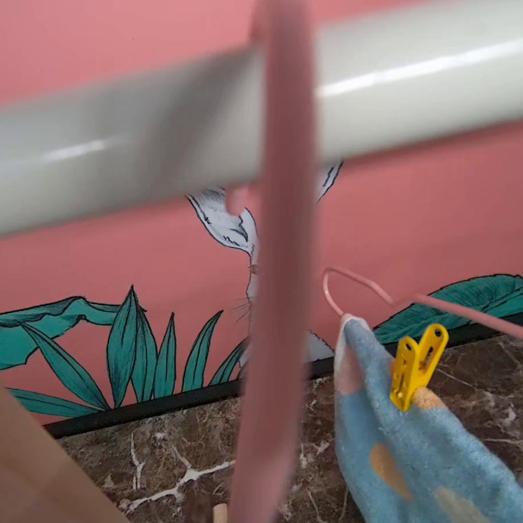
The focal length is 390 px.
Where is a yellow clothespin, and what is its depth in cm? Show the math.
Location: (418, 355)
Opposite edges: (395, 405), (431, 325)
Size in the image = √((431 − 395)² + (405 − 325)²) = 88 px
Physical size ≈ 5.0 cm
Distance = focal length × physical size ÷ size in the image = 390 × 5.0 ÷ 88 = 22.2 cm
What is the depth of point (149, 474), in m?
0.478
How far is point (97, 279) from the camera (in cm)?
43.0
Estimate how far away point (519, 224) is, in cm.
46.6
